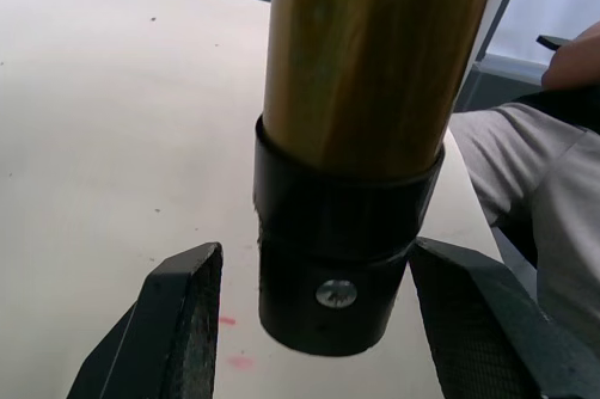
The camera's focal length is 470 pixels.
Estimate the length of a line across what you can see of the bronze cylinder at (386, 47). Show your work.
Physical size: about 2.6 cm
Edges: (270, 39), (469, 53)
Size in the image = sqrt((469 - 270)^2 + (53 - 39)^2) = 199 px
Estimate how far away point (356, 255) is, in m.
0.07
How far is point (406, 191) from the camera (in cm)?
6.9
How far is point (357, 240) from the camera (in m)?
0.07
